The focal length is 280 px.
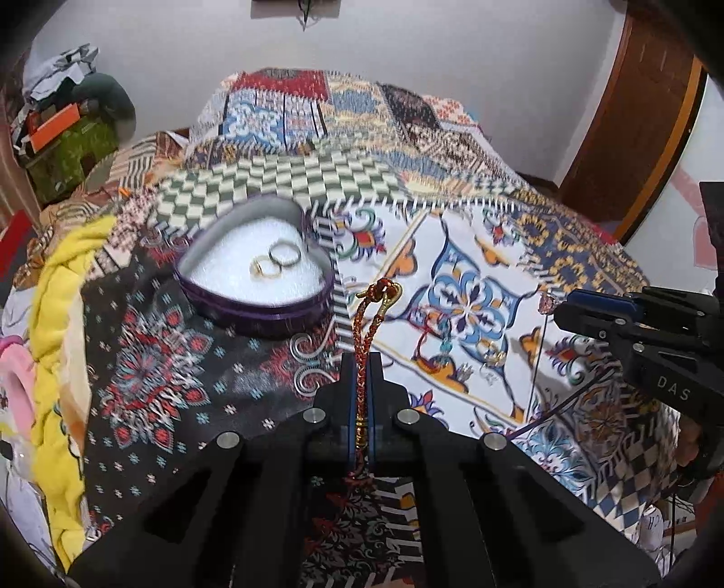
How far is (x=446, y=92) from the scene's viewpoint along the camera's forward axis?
3.993 feet

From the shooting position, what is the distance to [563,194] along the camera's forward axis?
1676 millimetres

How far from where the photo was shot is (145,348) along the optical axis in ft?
0.445

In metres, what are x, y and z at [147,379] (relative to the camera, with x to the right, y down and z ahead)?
(-0.130, 0.053, 0.124)

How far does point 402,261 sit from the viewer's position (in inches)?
8.32

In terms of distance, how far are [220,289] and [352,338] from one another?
0.085 m

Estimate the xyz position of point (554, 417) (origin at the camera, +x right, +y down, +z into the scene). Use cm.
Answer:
(13.5, 8.9, 14.8)

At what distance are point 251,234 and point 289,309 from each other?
7.2cm

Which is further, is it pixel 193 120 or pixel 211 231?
pixel 193 120

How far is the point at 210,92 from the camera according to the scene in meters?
0.978

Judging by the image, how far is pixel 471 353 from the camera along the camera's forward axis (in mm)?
180

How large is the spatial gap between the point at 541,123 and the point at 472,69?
27.72 inches

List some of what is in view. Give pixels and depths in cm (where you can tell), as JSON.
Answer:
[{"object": "red-and-gold braided bracelet", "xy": [369, 316]}, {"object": "purple heart-shaped box", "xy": [254, 311], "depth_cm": 14.4}, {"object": "wooden door", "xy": [634, 113]}, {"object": "ring", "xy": [548, 301]}, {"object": "yellow cloth", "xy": [59, 316]}]

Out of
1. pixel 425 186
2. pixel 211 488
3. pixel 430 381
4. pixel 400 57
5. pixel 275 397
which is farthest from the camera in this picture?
pixel 400 57

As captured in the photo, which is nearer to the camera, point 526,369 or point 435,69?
point 526,369

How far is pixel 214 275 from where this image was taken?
151 millimetres

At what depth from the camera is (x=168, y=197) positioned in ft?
0.672

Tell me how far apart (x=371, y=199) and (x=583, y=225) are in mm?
275
